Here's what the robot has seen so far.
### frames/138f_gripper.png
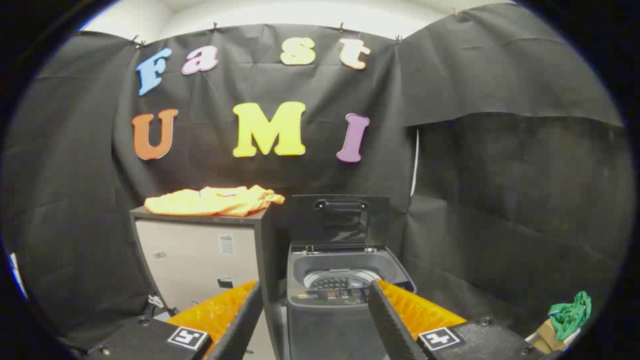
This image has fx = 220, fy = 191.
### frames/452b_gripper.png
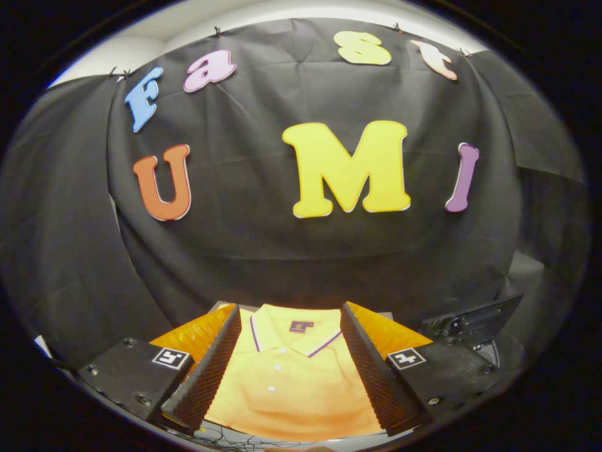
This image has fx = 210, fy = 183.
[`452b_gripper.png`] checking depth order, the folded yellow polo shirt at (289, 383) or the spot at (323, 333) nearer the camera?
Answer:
The folded yellow polo shirt at (289, 383).
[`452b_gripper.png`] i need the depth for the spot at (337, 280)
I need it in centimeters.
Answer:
69.8 cm.
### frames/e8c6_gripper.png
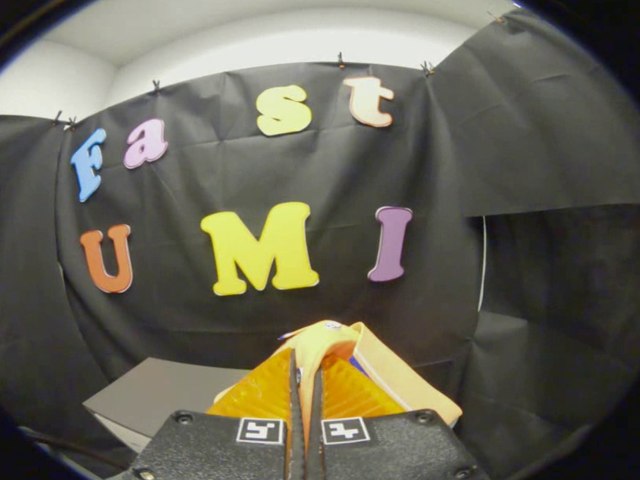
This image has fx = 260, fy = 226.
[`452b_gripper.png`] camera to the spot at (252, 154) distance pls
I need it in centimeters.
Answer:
54.6 cm.
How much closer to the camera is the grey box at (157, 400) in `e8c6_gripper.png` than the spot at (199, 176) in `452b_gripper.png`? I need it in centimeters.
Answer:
26.2 cm.
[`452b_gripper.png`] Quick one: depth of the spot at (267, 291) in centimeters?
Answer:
73.2 cm.
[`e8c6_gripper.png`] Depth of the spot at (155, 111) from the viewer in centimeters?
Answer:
62.1 cm.
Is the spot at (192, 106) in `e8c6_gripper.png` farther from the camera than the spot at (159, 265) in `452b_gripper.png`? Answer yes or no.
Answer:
No.
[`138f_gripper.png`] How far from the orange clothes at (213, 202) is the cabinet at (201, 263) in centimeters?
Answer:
19.0 cm.
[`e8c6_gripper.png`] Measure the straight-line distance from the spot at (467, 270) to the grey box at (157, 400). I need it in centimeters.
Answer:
96.6 cm.
